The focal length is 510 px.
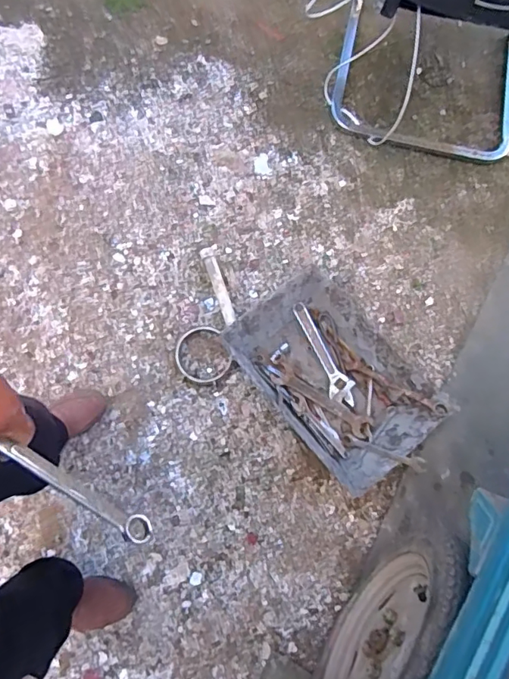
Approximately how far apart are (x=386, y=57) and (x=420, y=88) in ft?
0.54

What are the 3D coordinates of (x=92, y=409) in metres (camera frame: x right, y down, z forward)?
(-0.372, 0.159, 1.149)

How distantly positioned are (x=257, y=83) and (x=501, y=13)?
0.66 meters

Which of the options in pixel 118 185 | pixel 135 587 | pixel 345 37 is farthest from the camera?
pixel 345 37

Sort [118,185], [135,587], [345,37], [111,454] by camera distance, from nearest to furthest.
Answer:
[135,587]
[111,454]
[118,185]
[345,37]

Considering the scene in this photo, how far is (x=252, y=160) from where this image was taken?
1.44 meters

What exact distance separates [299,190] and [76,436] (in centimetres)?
87.8

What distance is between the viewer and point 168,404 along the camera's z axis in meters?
1.24

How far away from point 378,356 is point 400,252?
33.3cm

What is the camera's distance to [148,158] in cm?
142.2

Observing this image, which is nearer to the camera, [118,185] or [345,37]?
[118,185]

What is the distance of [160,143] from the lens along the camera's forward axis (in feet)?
4.71

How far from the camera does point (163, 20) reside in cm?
151.4

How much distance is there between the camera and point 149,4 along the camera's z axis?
151.7cm

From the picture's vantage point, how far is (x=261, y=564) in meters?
1.14

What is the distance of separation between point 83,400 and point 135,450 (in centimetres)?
17.4

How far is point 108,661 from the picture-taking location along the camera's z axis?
1.06 metres

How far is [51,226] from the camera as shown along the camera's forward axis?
1349 millimetres

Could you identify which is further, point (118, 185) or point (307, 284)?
point (118, 185)

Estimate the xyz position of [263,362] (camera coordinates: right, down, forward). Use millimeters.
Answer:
(19, 57, 1255)

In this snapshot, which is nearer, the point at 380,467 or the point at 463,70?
the point at 380,467

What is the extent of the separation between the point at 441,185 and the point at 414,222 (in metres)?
0.14

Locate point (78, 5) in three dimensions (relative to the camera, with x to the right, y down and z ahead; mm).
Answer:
(-557, -1055, 1548)
